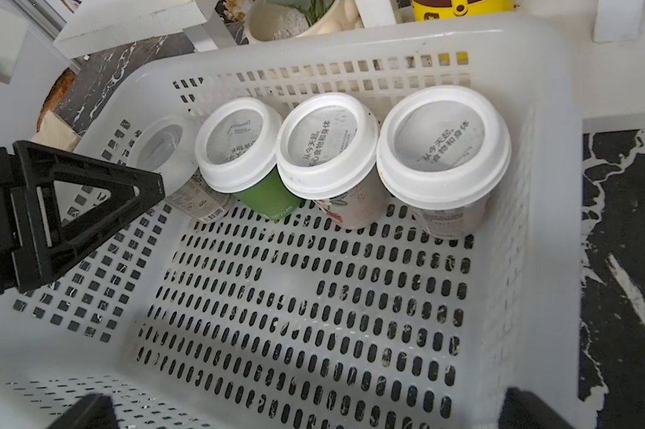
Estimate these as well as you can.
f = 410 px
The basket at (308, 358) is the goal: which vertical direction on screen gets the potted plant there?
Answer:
down
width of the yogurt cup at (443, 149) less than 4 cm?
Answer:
no
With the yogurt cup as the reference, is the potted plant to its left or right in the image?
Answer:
left
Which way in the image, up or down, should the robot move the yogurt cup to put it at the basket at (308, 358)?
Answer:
down
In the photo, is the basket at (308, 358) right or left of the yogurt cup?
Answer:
left
